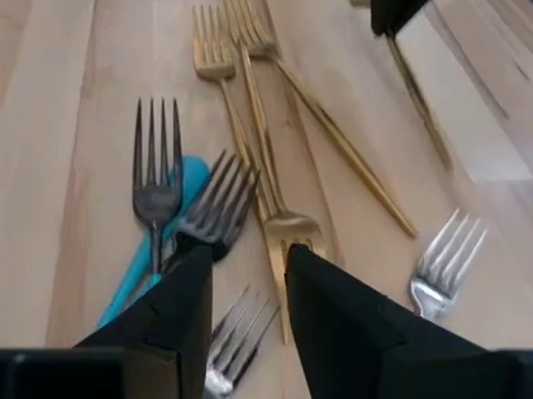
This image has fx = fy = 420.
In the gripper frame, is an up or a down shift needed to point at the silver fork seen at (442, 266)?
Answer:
down
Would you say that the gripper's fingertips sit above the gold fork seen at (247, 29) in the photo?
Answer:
no
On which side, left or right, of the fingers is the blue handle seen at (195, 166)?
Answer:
left
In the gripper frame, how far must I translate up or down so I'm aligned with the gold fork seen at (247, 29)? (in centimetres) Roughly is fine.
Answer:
up: 6 cm
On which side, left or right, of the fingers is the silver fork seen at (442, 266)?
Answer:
right
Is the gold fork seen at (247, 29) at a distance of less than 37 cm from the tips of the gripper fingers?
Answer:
yes
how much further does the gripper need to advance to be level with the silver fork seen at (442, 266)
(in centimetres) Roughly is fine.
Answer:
approx. 9 cm
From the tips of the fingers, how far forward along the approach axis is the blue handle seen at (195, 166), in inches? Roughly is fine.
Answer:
approx. 5 in
